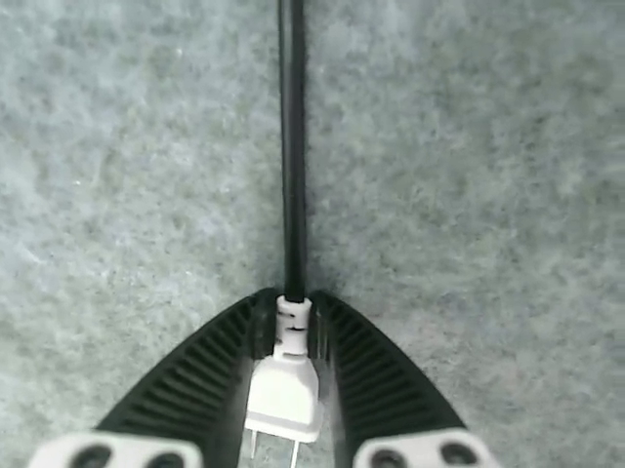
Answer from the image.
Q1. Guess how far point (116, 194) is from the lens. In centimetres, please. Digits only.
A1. 11.1

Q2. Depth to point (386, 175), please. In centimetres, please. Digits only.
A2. 10.9

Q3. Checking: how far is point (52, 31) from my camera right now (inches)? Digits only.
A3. 3.9

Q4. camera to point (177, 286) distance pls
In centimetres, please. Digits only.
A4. 12.0

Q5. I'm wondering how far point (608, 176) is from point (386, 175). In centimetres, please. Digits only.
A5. 5.4

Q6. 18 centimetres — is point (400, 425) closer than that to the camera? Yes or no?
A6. yes

